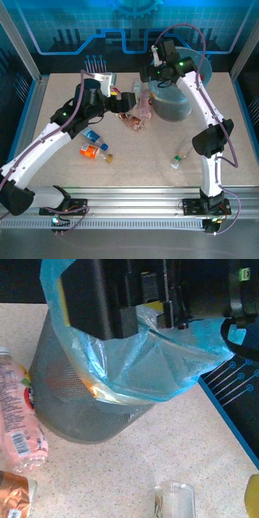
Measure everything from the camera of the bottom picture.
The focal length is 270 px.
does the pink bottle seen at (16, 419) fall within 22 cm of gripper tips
No.

